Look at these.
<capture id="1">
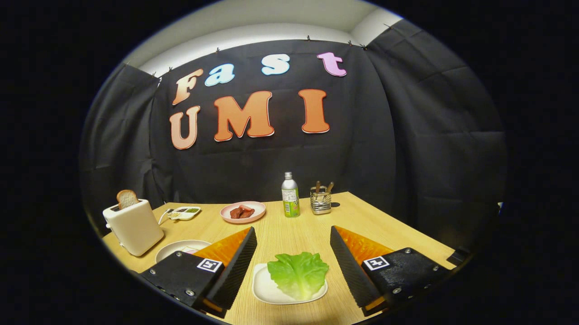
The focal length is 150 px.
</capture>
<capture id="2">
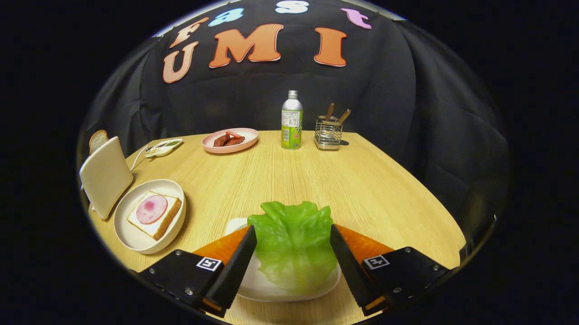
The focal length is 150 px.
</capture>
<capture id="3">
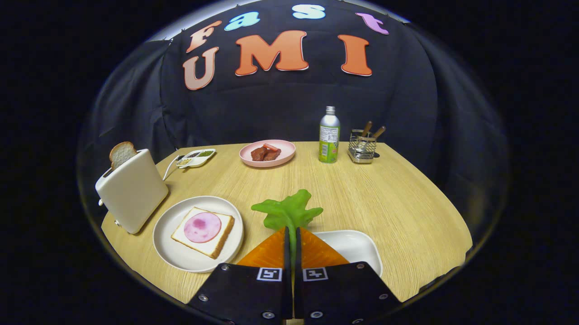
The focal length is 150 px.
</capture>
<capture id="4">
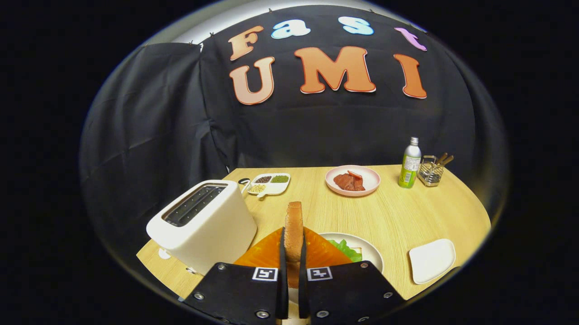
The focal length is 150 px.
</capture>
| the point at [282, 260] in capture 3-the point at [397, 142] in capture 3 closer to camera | point at [282, 260] in capture 3 |
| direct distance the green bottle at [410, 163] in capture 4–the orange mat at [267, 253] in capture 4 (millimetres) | 511 |
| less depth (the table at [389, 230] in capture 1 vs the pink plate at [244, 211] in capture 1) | table |
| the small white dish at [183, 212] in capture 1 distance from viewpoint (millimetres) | 543 |
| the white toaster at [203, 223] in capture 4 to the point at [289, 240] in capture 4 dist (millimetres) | 139 |
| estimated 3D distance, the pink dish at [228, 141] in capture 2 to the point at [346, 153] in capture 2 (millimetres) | 403 |
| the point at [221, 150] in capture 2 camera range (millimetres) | 409 |
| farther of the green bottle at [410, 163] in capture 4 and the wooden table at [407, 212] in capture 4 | green bottle |
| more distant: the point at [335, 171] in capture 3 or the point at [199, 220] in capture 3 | point at [335, 171] in capture 3 |
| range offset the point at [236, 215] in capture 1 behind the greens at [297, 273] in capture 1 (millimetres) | 304 |
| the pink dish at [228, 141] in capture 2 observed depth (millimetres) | 480 |
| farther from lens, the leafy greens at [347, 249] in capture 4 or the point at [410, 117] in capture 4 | point at [410, 117] in capture 4 |
